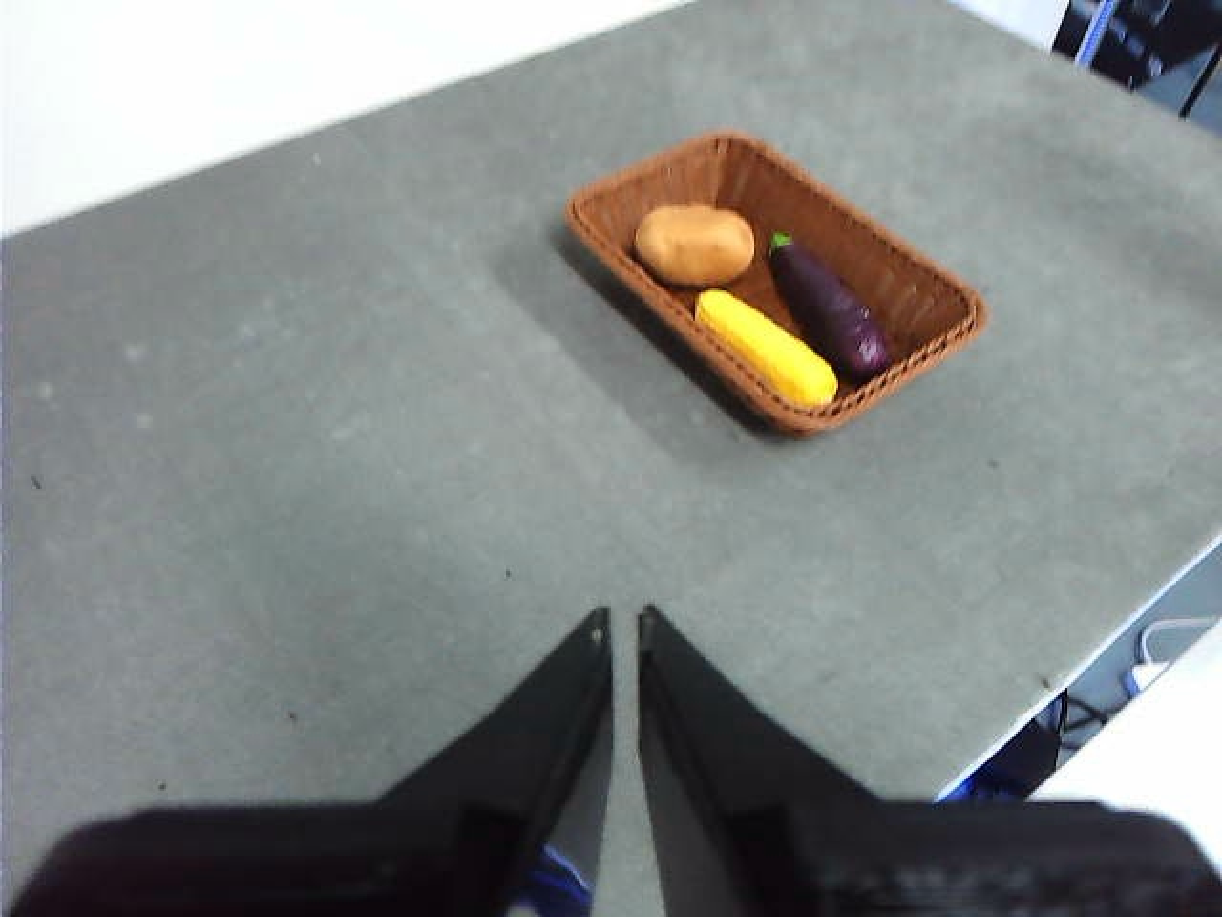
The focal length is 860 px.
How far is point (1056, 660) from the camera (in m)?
0.524
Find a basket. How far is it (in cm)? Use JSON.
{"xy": [892, 377], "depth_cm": 57.6}
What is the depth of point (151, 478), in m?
0.585
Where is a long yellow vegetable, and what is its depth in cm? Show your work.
Position in the image: (762, 344)
Edge pixels: (749, 366), (782, 329)
Apparent span = √((782 − 749)² + (366 − 329)²) = 50 px
Physical span ≈ 3.5 cm
Distance = focal length × physical span / apparent span = 860 × 3.5 / 50 = 60.2 cm
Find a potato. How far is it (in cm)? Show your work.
Position in the image: (692, 243)
Edge pixels: (632, 247), (757, 247)
Apparent span = 757 − 632 = 125 px
Physical span ≈ 9.8 cm
Distance = focal length × physical span / apparent span = 860 × 9.8 / 125 = 67.4 cm
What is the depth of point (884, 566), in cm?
55.8
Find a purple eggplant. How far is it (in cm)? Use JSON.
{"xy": [829, 310], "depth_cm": 64.7}
